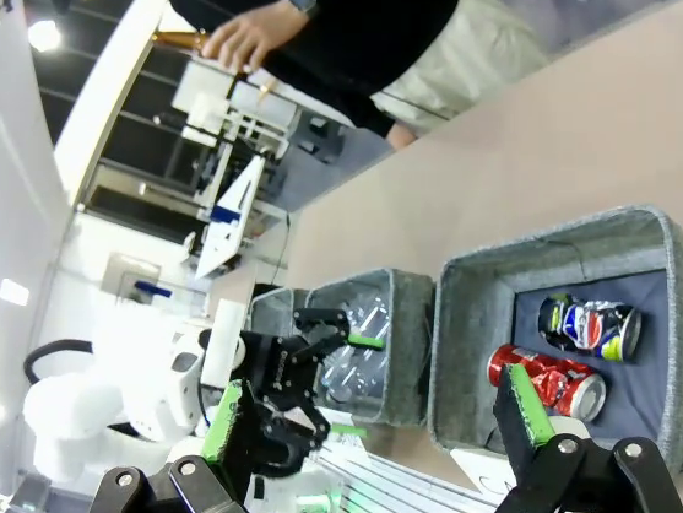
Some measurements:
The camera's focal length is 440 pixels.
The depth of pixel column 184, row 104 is 509.5 centimetres.
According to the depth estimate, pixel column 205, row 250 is 301.9 centimetres from the camera.
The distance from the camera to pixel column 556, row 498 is 7.6 centimetres.
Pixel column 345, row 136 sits 376.1 centimetres from the camera.
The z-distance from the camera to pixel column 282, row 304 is 104.2 centimetres.
